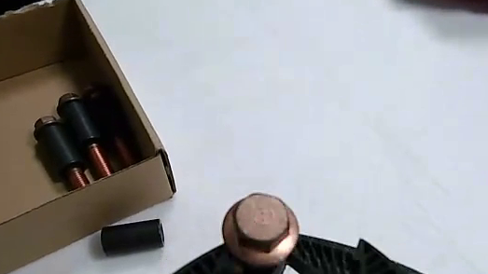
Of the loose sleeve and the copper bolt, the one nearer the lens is the copper bolt.
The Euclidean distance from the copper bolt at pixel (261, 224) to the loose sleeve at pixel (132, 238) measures 7 inches.
